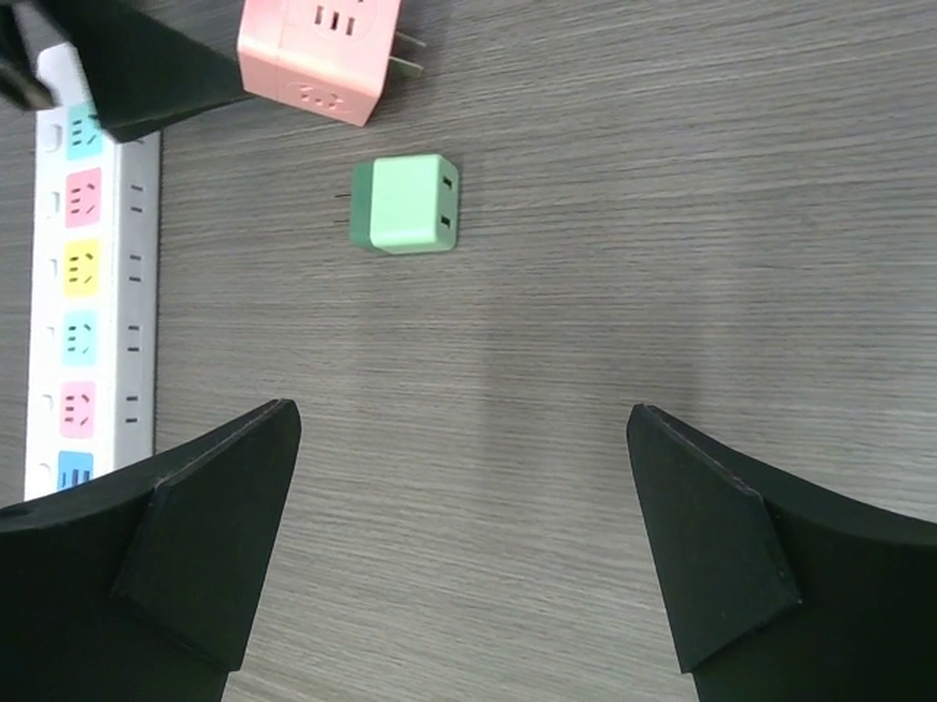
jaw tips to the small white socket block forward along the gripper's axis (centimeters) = 17.7
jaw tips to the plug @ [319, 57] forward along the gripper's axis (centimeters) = 15.9
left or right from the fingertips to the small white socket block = left
